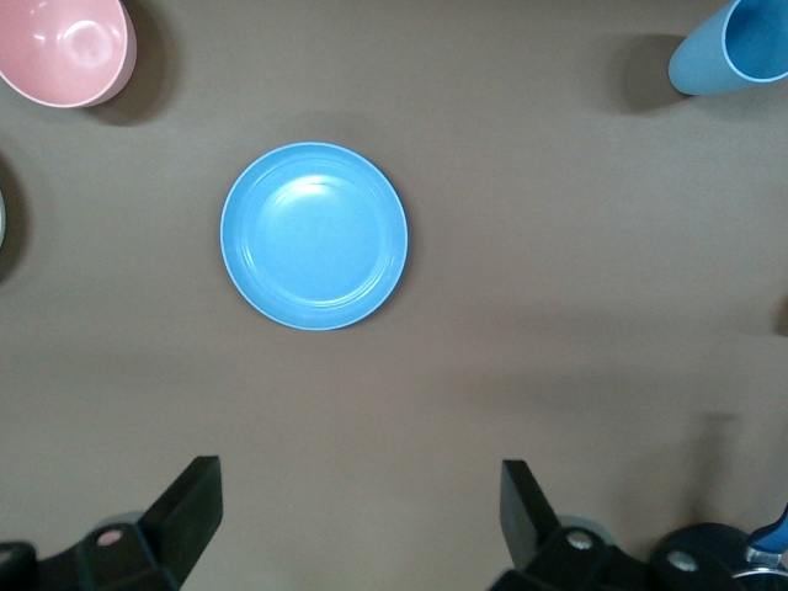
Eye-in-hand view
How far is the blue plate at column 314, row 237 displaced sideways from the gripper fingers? 7.6 centimeters to the left
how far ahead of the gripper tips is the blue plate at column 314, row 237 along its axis 37.2 centimeters
